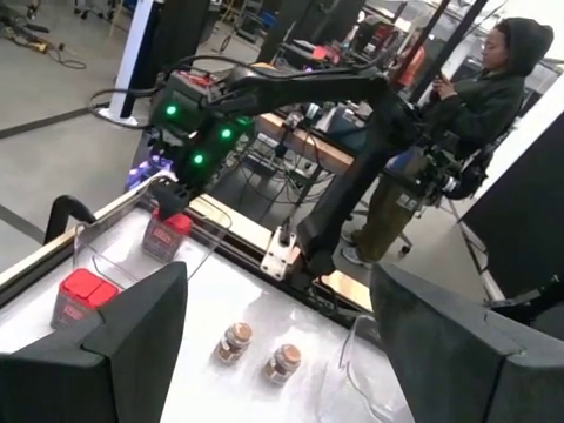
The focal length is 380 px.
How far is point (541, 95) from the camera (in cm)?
376.1
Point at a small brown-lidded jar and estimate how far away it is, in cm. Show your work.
Location: (283, 363)
Endpoints: (270, 380), (296, 347)
Span in pixels = sqrt((296 - 270)^2 + (380 - 347)^2) = 42 px
True span: about 6.7 cm
Distance = focal length * true span / span in pixels = 380 * 6.7 / 42 = 60.6 cm
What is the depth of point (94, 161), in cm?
237.1
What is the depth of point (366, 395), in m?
0.634
